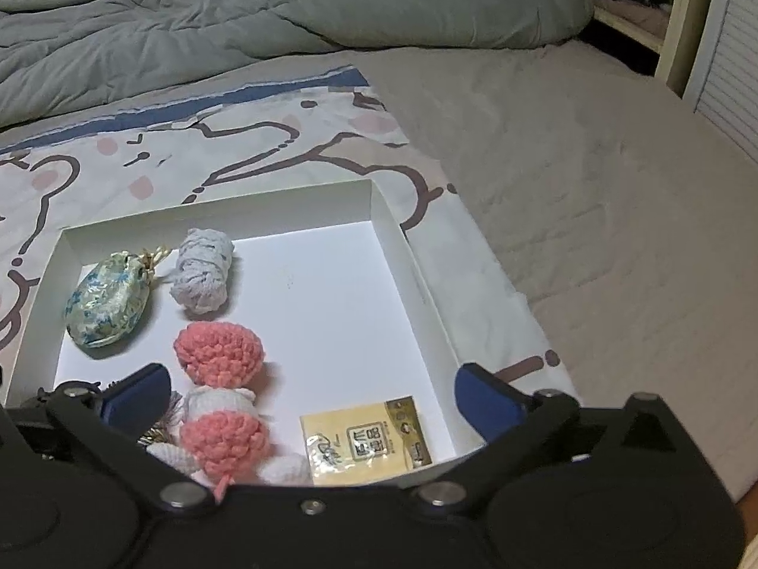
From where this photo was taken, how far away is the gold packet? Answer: 0.255 m
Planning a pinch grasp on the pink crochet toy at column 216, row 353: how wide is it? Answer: 0.060 m
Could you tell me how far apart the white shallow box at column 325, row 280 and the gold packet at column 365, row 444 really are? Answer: 0.168 m
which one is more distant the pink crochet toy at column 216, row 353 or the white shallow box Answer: the white shallow box
